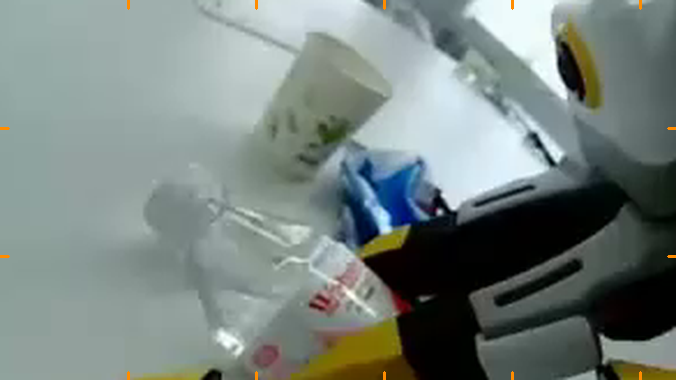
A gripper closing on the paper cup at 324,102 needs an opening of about 5 cm.
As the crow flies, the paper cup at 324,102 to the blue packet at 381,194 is 8 cm.
